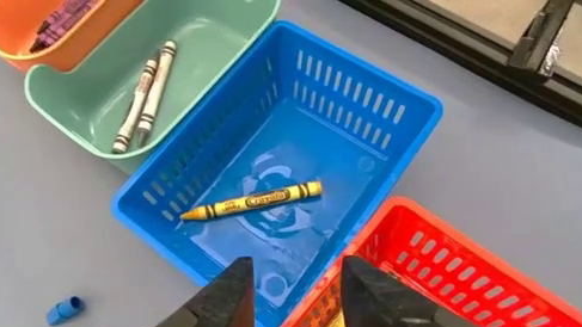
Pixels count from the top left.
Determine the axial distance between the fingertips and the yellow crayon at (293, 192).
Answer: 14.0 cm.
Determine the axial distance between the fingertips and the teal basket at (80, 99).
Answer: 18.5 cm.
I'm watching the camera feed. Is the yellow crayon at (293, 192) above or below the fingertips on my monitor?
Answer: Above.
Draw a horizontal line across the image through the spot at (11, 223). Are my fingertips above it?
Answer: No.
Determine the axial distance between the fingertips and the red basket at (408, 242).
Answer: 8.7 cm.
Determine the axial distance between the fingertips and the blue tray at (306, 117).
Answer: 18.3 cm.
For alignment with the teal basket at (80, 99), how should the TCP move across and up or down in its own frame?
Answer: Left 13.7 cm / up 3.5 cm.
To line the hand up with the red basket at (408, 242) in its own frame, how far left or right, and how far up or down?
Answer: Right 6.5 cm / down 2.9 cm.
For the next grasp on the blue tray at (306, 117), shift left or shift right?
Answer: Right.
